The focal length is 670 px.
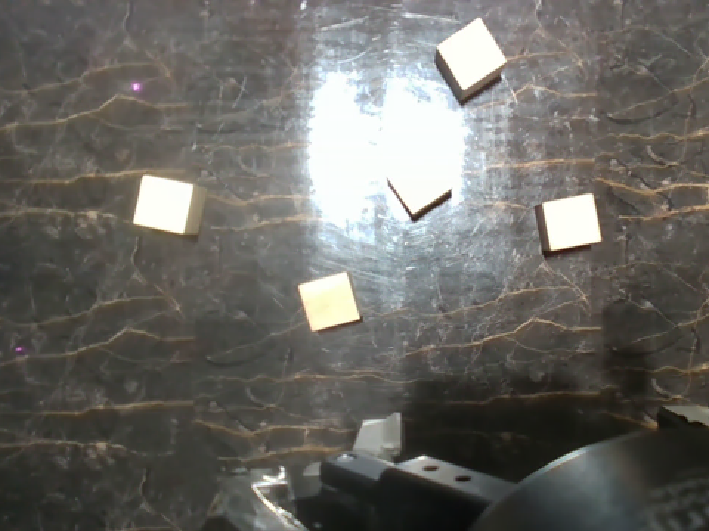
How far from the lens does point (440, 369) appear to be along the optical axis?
16.63 inches

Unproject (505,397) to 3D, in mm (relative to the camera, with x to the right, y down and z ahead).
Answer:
(96, 84, 419)

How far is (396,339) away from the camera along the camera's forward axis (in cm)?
42.5

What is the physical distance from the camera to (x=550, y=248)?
389 mm

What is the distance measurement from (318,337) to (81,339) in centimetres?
15.0

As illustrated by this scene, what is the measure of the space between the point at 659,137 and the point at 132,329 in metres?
0.355

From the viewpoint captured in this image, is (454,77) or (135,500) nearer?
(454,77)

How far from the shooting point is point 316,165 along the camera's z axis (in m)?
0.427

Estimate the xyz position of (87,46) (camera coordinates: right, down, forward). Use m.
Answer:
(-0.166, -0.138, 0.438)

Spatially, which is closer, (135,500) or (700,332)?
(700,332)

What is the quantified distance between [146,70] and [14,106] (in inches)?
3.43

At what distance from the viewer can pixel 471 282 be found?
0.420m

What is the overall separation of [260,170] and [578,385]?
0.800ft

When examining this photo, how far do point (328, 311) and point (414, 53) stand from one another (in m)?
0.171

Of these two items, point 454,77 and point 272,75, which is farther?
point 272,75

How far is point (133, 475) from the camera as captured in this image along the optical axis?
1.448 ft

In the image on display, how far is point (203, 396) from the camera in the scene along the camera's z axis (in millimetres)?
436

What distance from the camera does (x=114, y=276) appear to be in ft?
1.443

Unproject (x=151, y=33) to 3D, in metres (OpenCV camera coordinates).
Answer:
(-0.127, -0.146, 0.434)

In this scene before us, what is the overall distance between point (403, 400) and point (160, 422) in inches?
6.14

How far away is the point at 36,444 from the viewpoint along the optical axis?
0.446m
